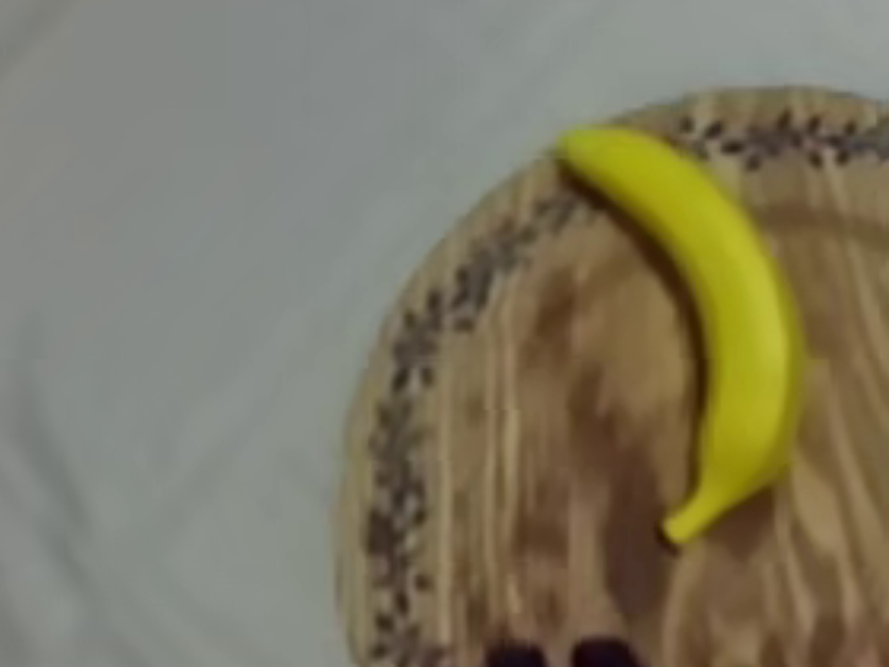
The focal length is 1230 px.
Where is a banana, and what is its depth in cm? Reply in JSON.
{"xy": [630, 166], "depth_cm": 47.2}
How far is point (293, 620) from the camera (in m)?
0.469
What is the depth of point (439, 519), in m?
0.459
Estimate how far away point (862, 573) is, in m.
0.425
